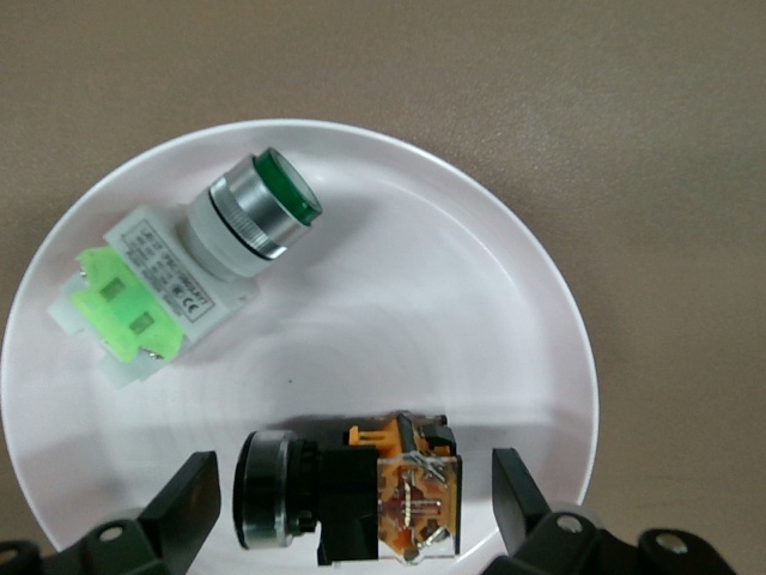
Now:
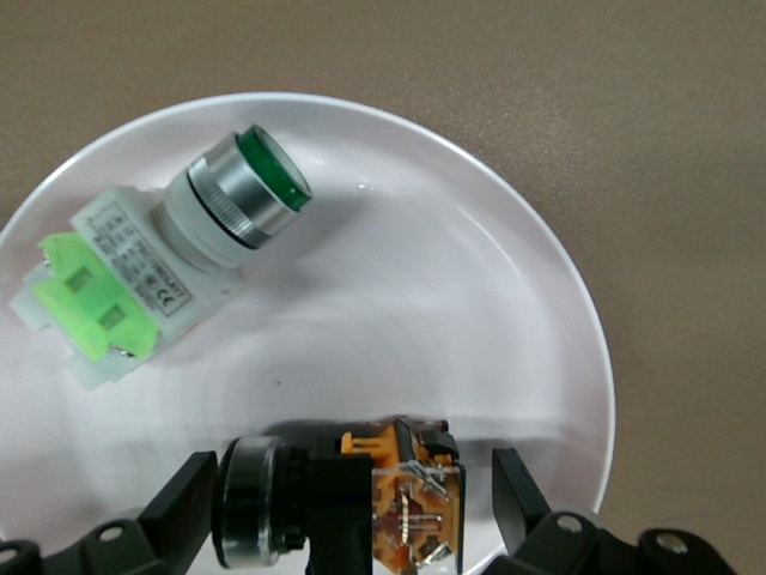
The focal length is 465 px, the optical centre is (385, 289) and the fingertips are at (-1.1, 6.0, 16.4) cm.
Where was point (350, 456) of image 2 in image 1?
[357, 447]
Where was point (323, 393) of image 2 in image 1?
[332, 390]
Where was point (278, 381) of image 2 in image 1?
[290, 379]
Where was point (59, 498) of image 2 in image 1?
[85, 488]
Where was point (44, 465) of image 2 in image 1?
[72, 457]
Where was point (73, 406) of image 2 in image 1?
[103, 403]
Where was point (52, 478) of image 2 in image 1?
[80, 469]
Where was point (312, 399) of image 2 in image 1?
[322, 396]
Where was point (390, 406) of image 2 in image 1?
[394, 401]
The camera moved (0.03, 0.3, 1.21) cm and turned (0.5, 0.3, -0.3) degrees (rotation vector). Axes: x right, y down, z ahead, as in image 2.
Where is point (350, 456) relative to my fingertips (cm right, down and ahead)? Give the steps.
Match in image 1: (357, 447)
Lens distortion: small
Corrected for the turn = (357, 447) rotated by (-0.5, -0.3, 0.3) degrees = (354, 451)
Shift in y = 451 − 456 = -5 px, too small to triangulate
Estimated depth ≈ 12.9 cm
Right of the camera = (x − centre x) × depth / focal length = (350 − 385) × 12.9 / 465 = -1.0 cm
Down from the camera = (y − centre y) × depth / focal length = (456 − 289) × 12.9 / 465 = 4.6 cm
Offset = (right, down, depth) − fingertips = (-1.0, 4.6, 12.9) − (-1.1, 6.0, 16.4) = (0.1, -1.4, -3.5) cm
Between the fingers? maybe
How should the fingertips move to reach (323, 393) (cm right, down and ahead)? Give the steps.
Match in image 1: (332, 390)
Lens distortion: small
Corrected for the turn = (332, 390) rotated by (-0.5, -0.3, 0.3) degrees = (329, 394)
Shift in x = 329 − 323 = 6 px, too small to triangulate
Estimated depth ≈ 14.7 cm
Right of the camera = (x − centre x) × depth / focal length = (323 − 385) × 14.7 / 465 = -2.0 cm
Down from the camera = (y − centre y) × depth / focal length = (393 − 289) × 14.7 / 465 = 3.3 cm
Offset = (right, down, depth) − fingertips = (-2.0, 3.3, 14.7) − (-1.1, 6.0, 16.4) = (-0.9, -2.7, -1.7) cm
Between the fingers? no
